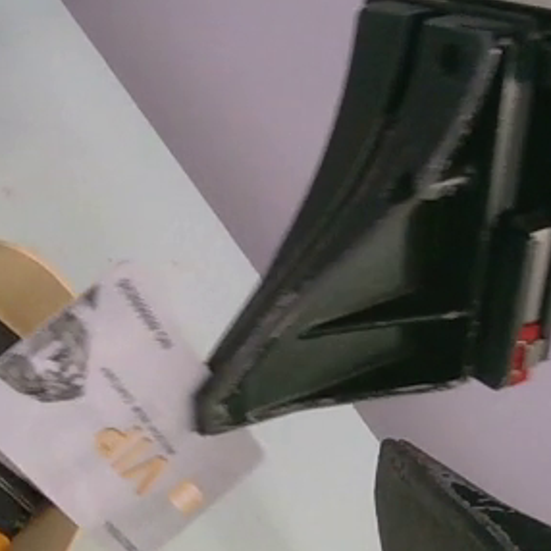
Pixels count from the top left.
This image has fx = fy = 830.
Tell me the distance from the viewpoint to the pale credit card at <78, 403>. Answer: 0.207 m
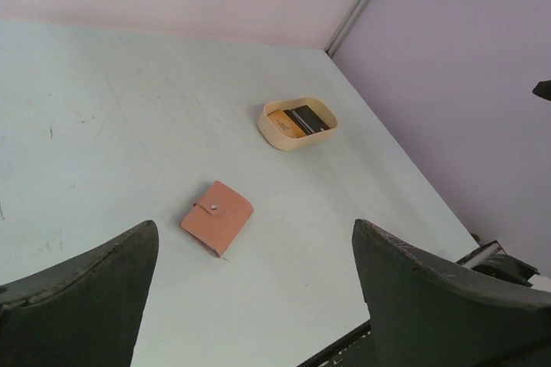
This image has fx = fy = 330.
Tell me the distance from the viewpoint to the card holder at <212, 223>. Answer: 0.476 m
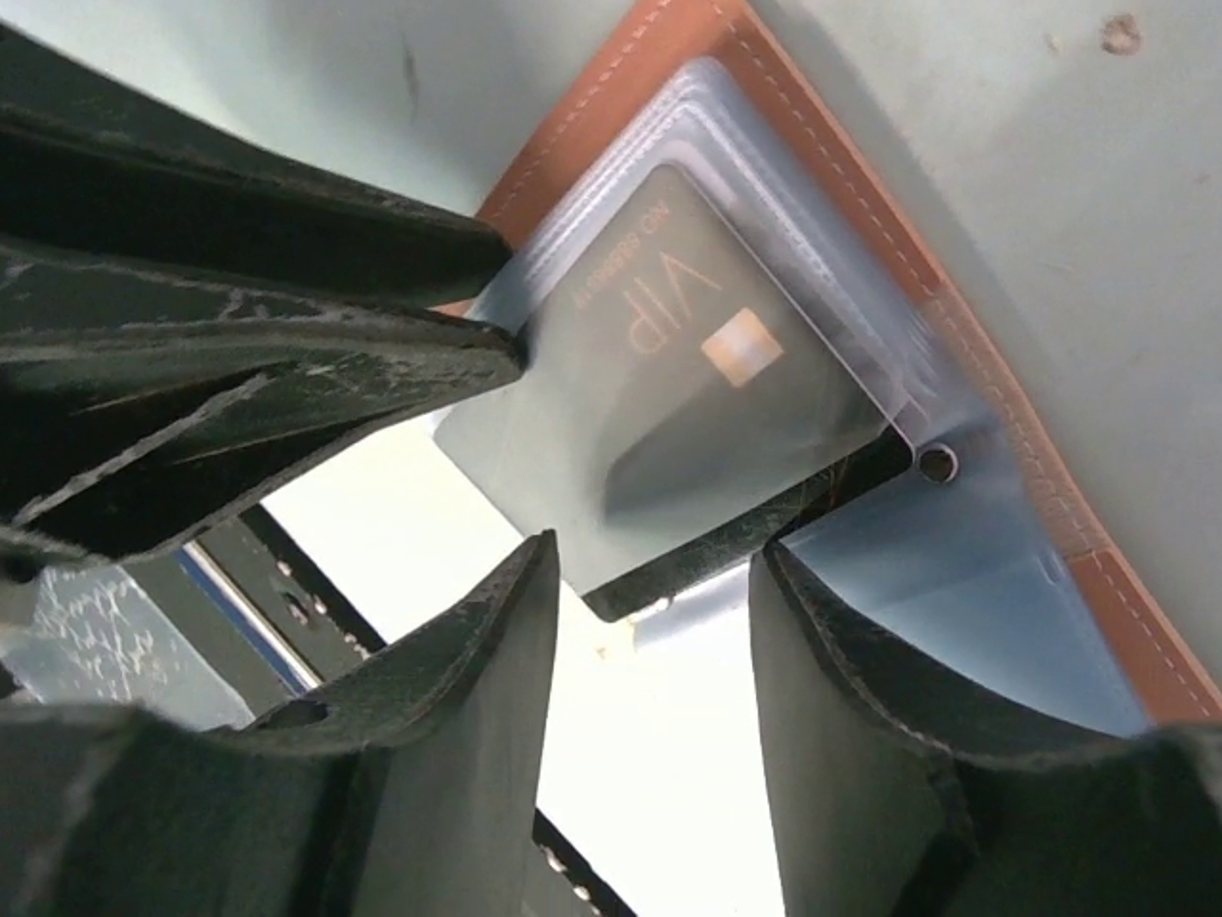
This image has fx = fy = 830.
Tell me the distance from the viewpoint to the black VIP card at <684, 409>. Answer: 0.136 m
